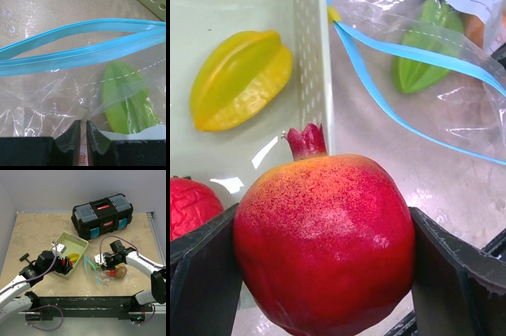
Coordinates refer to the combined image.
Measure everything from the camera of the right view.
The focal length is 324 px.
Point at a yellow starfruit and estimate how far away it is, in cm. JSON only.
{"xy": [240, 78], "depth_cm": 23.8}
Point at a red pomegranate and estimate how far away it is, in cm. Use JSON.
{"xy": [322, 265], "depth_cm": 9.6}
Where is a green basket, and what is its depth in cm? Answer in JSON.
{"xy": [311, 59], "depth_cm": 24.8}
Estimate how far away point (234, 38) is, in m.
0.237
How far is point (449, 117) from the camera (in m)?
0.345
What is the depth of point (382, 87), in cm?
32.6
